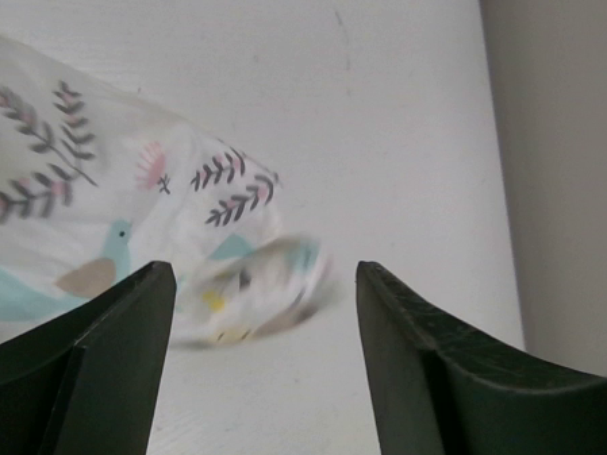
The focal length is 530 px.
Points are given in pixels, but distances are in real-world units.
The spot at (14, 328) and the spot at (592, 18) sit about 0.606 m from each other.
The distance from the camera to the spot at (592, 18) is 0.557 m.
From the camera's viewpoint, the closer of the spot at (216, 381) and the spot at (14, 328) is the spot at (14, 328).
